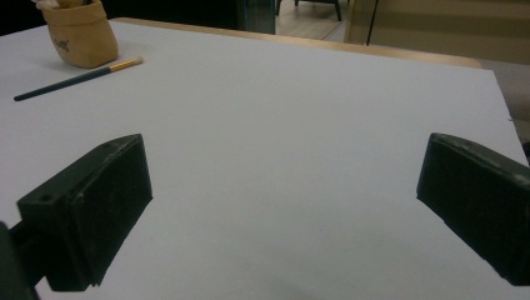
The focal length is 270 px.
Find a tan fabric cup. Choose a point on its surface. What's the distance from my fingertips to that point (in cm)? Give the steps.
Where the fingertips would meet: at (285, 170), depth ≈ 11.2 cm
Tan fabric cup: at (81, 34), depth ≈ 35.4 cm
Forward = object depth - fingertip depth = 35.4 - 11.2 = 24.2 cm
Right of the fingertips ≈ -24.9 cm
Down from the fingertips ≈ -16.2 cm
Straight-line distance = sqrt(forward^2 + right^2 + down^2) = sqrt(24.2^2 + (-24.9)^2 + (-16.2)^2) = 38.3 cm
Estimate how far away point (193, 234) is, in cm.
16.9
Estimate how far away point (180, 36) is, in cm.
48.9
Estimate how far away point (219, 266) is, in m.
0.151
